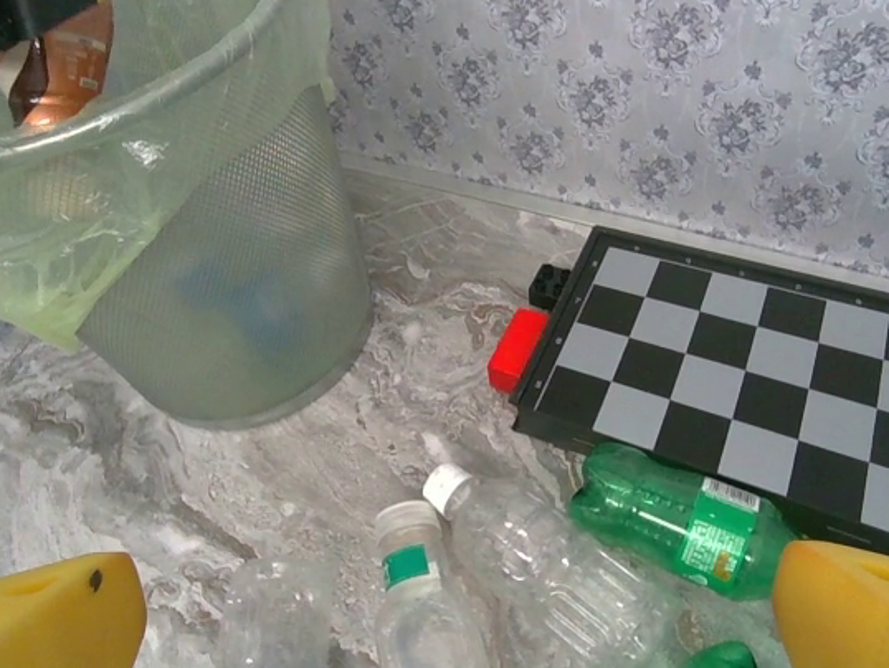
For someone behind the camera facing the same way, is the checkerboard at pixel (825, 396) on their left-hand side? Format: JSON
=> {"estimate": "no"}
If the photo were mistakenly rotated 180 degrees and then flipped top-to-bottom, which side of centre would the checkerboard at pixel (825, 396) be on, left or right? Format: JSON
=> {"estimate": "left"}
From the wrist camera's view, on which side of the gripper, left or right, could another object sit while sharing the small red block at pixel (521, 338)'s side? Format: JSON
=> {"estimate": "right"}
